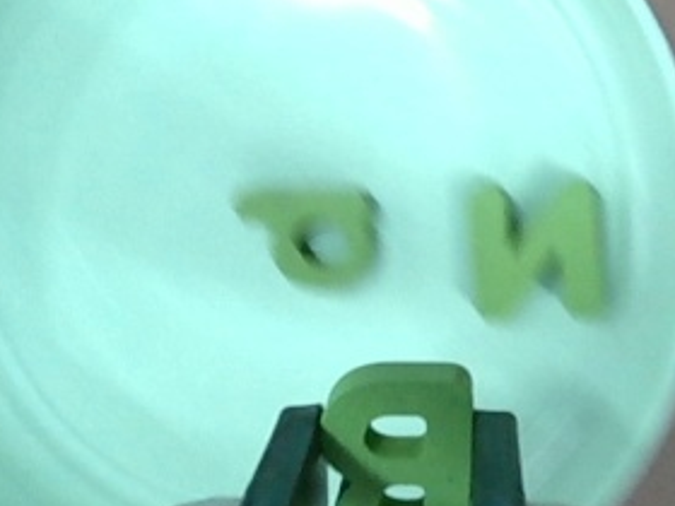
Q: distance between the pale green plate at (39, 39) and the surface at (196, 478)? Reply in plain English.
Straight-line distance, the pale green plate at (39, 39) to the surface at (196, 478): 11.4 cm.
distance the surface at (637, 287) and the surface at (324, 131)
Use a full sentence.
The 3D distance between the surface at (637, 287) and the surface at (324, 131) comes to 8.1 cm.
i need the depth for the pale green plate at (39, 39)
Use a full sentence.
The distance from the camera to the pale green plate at (39, 39) comes out to 23.0 cm.
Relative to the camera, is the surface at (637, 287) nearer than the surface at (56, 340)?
yes
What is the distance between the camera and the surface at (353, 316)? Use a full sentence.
The estimated depth of the surface at (353, 316) from the camera is 23.0 cm.
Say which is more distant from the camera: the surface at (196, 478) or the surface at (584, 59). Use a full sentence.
For the surface at (196, 478) versus the surface at (584, 59), the deeper object is the surface at (196, 478).
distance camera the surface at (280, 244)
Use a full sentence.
The surface at (280, 244) appears at a camera distance of 22.6 cm.
